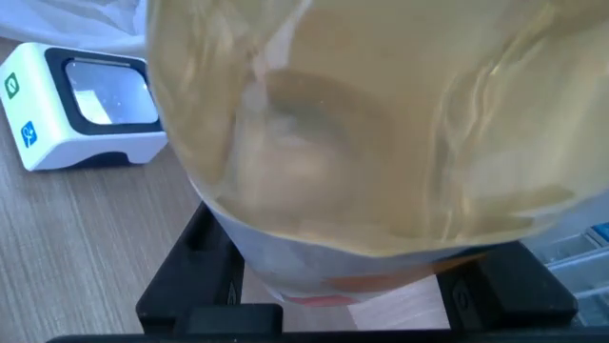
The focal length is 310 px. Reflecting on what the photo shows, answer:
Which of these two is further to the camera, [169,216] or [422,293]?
[422,293]

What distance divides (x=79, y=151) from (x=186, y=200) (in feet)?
0.457

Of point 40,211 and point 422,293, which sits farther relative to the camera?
point 422,293

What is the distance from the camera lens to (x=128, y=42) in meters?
0.363

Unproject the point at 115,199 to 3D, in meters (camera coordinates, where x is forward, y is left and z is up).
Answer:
(0.307, 0.187, -0.029)

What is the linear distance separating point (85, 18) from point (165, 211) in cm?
24.8

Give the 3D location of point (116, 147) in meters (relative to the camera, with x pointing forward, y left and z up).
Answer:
(0.283, 0.172, 0.022)

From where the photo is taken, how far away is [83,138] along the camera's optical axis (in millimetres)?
248

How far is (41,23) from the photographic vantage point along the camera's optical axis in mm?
278

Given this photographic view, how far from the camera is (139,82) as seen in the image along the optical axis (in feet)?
1.024

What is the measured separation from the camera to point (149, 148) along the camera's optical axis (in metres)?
0.315

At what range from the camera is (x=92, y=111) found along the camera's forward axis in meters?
0.264

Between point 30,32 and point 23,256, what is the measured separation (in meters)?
0.193

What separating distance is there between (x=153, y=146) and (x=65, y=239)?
4.38 inches

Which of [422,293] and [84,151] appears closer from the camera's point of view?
[84,151]

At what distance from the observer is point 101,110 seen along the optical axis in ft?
0.885

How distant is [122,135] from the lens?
0.274 metres
